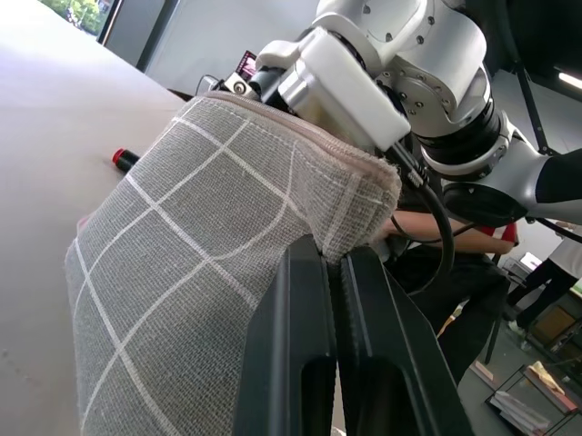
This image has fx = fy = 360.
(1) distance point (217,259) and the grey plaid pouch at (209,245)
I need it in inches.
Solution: 0.3
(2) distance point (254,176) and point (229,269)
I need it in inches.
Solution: 1.3
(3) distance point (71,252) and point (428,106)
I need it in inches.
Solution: 8.1
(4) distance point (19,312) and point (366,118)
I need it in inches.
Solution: 6.0
